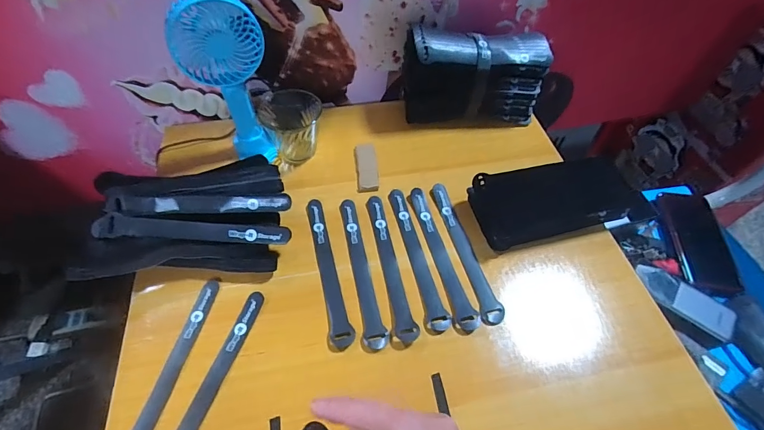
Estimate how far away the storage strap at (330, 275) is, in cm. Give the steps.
Opposite edges: (318, 200), (344, 350)
True size ≈ 18.3 cm
Size in pixels = √((344 - 318)² + (350 - 200)²) = 152 px
Focal length ≈ 370 px
Distance from the camera = focal length × true size / size in pixels = 370 × 18.3 / 152 = 44.5 cm
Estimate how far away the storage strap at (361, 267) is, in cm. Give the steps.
Opposite edges: (351, 201), (377, 351)
True size ≈ 18.4 cm
Size in pixels = √((377 - 351)² + (351 - 201)²) = 152 px
Distance from the camera = focal length × true size / size in pixels = 370 × 18.4 / 152 = 44.8 cm
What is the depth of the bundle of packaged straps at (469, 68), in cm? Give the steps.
Opposite edges: (403, 61), (549, 70)
True size ≈ 23.9 cm
Size in pixels = √((549 - 403)² + (70 - 61)²) = 146 px
Distance from the camera = focal length × true size / size in pixels = 370 × 23.9 / 146 = 60.6 cm
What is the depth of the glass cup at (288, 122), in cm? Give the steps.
Opposite edges: (289, 89), (289, 164)
True size ≈ 11.2 cm
Size in pixels = 164 - 89 = 75 px
Distance from the camera = focal length × true size / size in pixels = 370 × 11.2 / 75 = 55.3 cm
